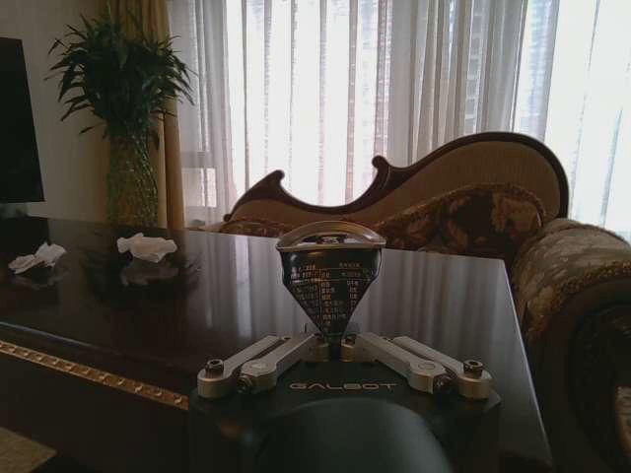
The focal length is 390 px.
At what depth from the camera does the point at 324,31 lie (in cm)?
238.9

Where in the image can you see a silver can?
(328, 271)

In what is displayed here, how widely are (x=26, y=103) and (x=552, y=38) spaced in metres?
2.931

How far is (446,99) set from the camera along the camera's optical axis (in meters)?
2.214

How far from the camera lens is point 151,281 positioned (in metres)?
0.514

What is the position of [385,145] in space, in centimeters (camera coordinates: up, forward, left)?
(57.9, 238.5, -46.0)

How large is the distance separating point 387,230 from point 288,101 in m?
1.384

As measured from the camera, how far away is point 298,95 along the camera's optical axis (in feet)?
8.277

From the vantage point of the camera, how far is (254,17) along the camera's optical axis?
2.541 metres

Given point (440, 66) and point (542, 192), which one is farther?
point (440, 66)

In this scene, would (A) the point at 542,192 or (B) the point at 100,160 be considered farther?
(B) the point at 100,160

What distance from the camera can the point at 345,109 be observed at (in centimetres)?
243.0

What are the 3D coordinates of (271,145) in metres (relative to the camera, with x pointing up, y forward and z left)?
(0.645, 2.657, 0.275)

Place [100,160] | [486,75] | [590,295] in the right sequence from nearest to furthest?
[590,295]
[486,75]
[100,160]

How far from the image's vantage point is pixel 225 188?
2870mm

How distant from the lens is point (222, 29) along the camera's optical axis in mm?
2656

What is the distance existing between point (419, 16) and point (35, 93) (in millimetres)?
2440

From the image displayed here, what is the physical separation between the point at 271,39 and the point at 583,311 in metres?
2.392
